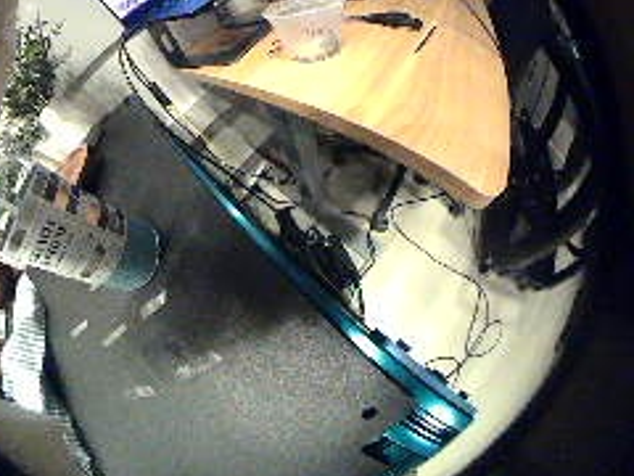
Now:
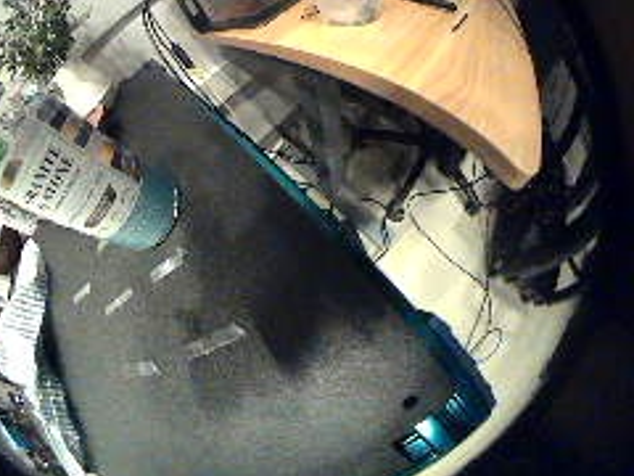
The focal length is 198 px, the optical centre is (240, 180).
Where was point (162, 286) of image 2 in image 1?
[151, 322]
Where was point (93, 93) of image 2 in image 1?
[77, 132]
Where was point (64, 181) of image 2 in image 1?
[61, 243]
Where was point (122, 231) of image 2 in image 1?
[112, 277]
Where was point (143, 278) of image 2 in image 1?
[134, 315]
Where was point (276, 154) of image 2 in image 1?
[258, 178]
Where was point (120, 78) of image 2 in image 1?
[102, 112]
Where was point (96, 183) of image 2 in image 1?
[87, 242]
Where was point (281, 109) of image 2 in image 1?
[261, 132]
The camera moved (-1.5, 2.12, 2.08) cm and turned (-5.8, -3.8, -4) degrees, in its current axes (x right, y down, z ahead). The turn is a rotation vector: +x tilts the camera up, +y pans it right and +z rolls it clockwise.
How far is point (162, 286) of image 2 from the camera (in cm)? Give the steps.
In image 1: (151, 322)
Lens distortion: too large to triangulate
Depth ≈ 13.4 cm
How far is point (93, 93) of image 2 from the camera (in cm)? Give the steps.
In image 1: (77, 132)
Lens distortion: too large to triangulate
Depth ≈ 37.1 cm
